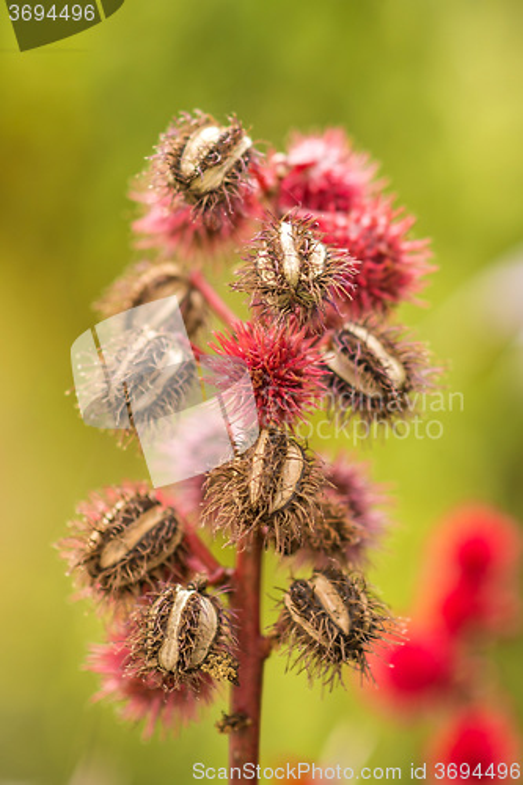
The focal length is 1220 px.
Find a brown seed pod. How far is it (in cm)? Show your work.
Position in the image: (124, 542)
Endpoints: (69, 561), (182, 525)
Apparent size = √((182 - 69)² + (561 - 525)²) = 119 px
Physical size ≈ 2.5 cm
Depth = focal length · physical size / apparent size = 1220 · 2.5 / 119 = 25.6 cm
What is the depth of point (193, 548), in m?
0.258
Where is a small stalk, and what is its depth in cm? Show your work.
Position in the image: (212, 299)
Endpoints: (192, 272), (234, 324)
Apparent size = √((234 - 192)² + (324 - 272)²) = 67 px
Physical size ≈ 1.5 cm
Depth = focal length · physical size / apparent size = 1220 · 1.5 / 67 = 27.3 cm
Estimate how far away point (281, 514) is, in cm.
23.0
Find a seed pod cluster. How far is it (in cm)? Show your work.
Position in the image: (266, 492)
Endpoints: (204, 520), (319, 465)
Apparent size = √((319 - 204)² + (520 - 465)²) = 127 px
Physical size ≈ 2.4 cm
Depth = focal length · physical size / apparent size = 1220 · 2.4 / 127 = 23.1 cm
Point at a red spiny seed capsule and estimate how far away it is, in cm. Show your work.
Position in the image: (145, 688)
Endpoints: (90, 655), (195, 719)
Apparent size = √((195 - 90)² + (719 - 655)²) = 123 px
Physical size ≈ 2.7 cm
Depth = focal length · physical size / apparent size = 1220 · 2.7 / 123 = 26.8 cm
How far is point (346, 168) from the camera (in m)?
0.292
